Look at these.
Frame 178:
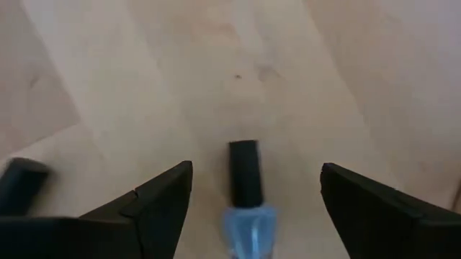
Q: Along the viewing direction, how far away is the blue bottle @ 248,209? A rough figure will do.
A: 0.11 m
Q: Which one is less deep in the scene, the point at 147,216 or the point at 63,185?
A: the point at 147,216
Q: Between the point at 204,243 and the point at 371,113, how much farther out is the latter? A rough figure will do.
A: 0.02 m
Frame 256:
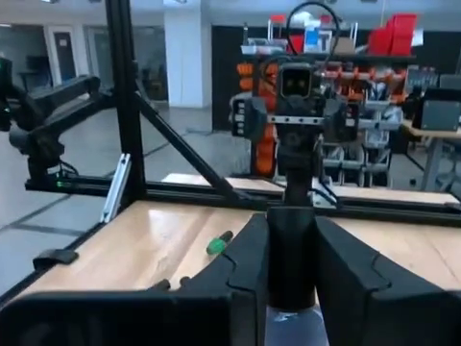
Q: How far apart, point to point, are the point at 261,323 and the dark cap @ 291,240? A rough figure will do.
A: 0.03 m
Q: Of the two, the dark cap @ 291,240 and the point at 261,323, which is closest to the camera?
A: the point at 261,323
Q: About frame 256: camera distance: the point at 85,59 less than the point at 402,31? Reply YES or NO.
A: NO
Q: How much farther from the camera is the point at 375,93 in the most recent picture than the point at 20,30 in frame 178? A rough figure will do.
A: 1.86 m
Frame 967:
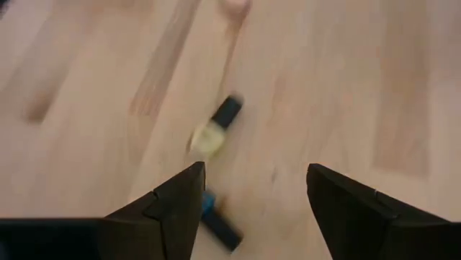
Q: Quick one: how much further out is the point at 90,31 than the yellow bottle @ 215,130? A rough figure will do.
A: 0.03 m
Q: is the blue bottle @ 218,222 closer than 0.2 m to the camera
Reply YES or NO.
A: YES
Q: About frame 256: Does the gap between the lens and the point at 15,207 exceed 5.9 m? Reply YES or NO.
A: NO
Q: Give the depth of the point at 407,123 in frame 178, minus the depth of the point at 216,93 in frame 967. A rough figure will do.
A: -0.07 m
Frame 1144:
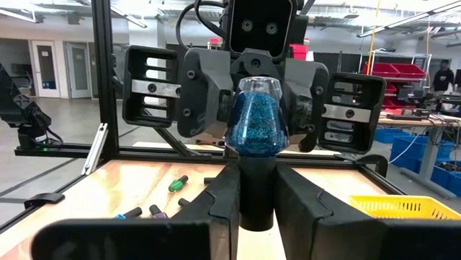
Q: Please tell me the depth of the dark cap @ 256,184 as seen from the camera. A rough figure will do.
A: 0.09 m
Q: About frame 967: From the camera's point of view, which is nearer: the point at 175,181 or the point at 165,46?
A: the point at 175,181
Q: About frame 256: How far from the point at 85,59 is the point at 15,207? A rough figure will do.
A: 3.18 m
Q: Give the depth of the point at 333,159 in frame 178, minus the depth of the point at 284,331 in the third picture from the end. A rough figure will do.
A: 0.04 m
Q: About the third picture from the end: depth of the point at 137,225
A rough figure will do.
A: 0.60 m
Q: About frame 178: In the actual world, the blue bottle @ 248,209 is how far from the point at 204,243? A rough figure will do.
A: 0.03 m
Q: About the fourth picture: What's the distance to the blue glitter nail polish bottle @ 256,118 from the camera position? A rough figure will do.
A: 0.09 m
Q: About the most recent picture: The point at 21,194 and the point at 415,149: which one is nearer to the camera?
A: the point at 21,194
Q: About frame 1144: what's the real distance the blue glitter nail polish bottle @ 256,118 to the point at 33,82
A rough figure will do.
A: 6.68 m
